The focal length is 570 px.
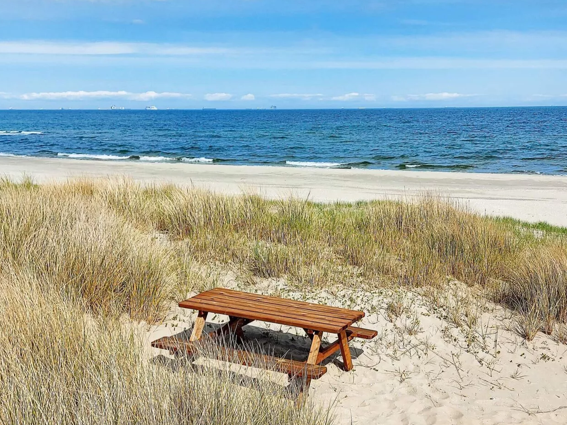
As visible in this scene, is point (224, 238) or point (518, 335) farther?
point (224, 238)

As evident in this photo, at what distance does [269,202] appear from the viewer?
30.8 feet

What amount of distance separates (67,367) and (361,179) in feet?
61.2

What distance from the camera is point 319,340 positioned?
4.49 m

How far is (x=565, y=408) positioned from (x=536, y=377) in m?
0.50

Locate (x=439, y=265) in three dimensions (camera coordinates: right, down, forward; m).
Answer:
(1.90, 0.65, 6.96)

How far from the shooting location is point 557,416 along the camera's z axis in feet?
14.1

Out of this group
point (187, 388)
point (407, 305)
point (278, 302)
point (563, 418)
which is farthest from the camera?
point (407, 305)

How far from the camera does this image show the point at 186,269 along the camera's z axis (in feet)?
21.2

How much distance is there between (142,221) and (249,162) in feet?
77.5

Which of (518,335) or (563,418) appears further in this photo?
(518,335)

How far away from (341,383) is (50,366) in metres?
2.36

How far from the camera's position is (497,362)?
16.8 feet

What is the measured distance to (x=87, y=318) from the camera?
4.50 meters

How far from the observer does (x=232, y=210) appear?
8.64 m

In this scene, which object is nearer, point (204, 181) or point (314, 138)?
point (204, 181)

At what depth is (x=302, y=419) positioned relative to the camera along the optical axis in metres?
3.16

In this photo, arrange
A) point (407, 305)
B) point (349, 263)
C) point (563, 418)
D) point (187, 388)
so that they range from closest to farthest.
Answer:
point (187, 388)
point (563, 418)
point (407, 305)
point (349, 263)

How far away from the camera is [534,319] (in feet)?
18.6

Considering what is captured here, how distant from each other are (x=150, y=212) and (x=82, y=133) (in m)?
55.9

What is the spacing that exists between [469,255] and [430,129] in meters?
59.2

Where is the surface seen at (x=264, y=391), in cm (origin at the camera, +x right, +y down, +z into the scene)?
(-12, 105, 332)

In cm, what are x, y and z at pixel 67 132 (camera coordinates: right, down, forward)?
(-2410, -896, 6246)
